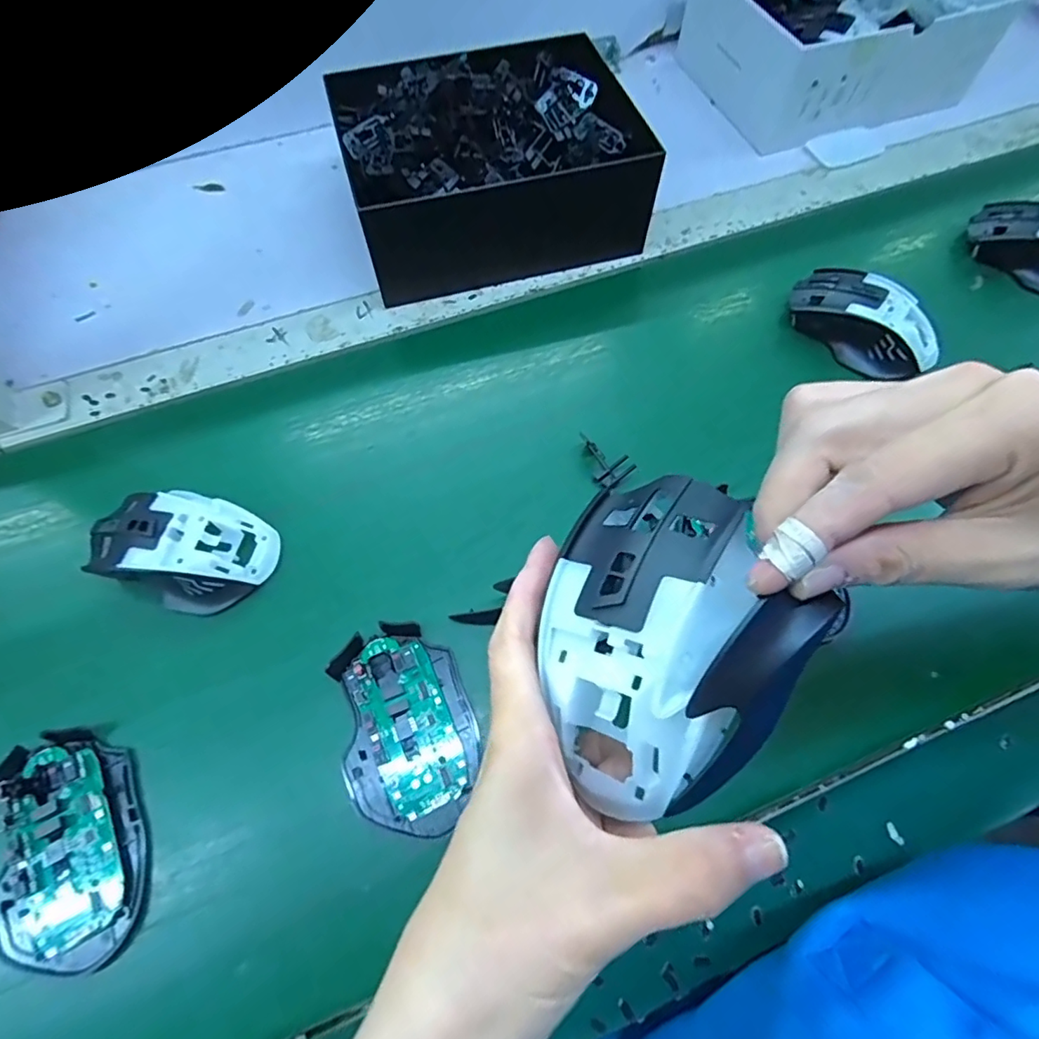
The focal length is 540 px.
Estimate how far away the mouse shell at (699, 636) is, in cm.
18.1
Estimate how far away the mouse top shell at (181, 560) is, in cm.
34.1
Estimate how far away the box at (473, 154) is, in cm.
45.9
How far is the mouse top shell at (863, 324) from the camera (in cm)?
42.1
